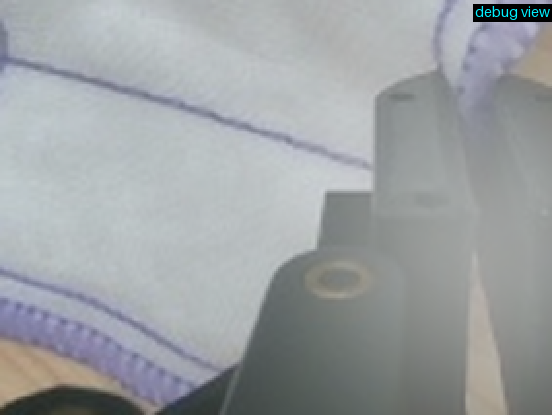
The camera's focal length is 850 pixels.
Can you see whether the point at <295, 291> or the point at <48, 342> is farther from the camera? the point at <48, 342>
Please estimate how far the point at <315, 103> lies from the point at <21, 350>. approx. 5.7 centimeters
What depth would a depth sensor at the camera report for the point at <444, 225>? approx. 7.5 centimeters
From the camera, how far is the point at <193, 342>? approx. 12.4 centimeters
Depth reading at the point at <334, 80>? approx. 13.9 centimeters
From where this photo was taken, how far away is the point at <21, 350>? approx. 13.3 centimeters
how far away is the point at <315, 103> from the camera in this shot approx. 13.9 centimeters
